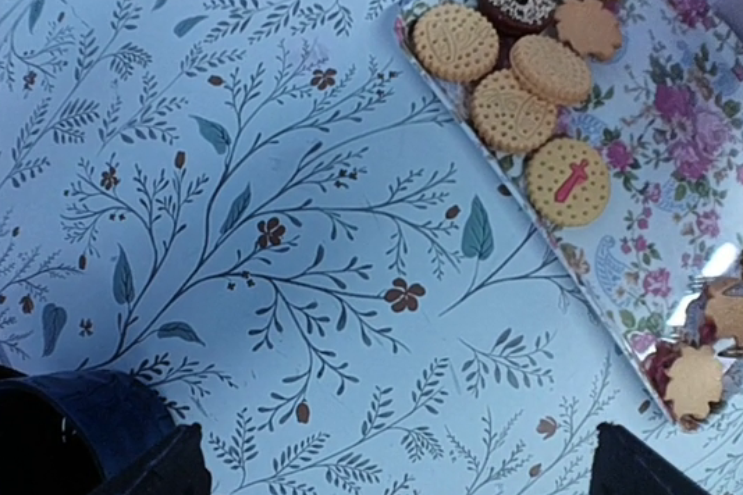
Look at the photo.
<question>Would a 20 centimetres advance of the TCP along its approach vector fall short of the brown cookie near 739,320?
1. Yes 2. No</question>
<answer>2. No</answer>
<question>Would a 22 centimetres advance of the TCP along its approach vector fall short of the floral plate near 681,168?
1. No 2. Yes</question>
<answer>1. No</answer>
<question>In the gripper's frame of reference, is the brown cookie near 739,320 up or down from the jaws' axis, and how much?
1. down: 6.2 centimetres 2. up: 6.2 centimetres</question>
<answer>1. down: 6.2 centimetres</answer>
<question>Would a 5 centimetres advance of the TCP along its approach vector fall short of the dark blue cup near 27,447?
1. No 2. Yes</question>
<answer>1. No</answer>
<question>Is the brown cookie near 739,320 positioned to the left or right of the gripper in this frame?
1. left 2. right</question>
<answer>2. right</answer>
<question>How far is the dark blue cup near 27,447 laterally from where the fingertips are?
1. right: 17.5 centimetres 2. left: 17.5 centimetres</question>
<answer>2. left: 17.5 centimetres</answer>
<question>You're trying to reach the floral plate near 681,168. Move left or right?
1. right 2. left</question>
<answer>1. right</answer>
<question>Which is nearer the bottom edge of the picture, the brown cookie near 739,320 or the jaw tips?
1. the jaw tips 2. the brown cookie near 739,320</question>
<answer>1. the jaw tips</answer>
